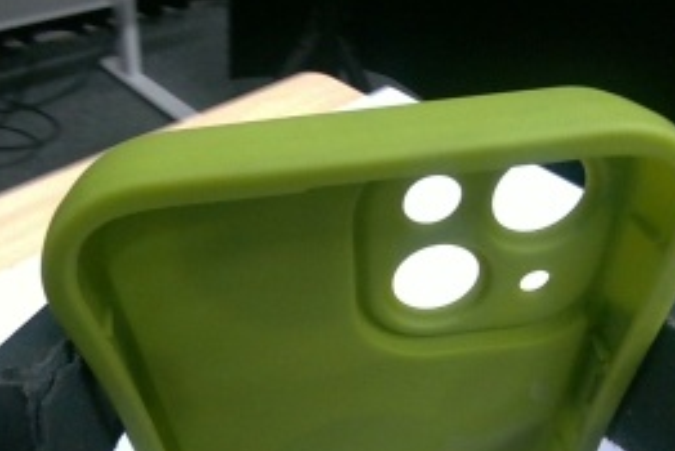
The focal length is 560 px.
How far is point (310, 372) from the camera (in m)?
0.08
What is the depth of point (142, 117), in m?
1.67
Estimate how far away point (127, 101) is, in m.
1.72
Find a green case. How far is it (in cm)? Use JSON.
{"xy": [333, 380], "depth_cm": 8.4}
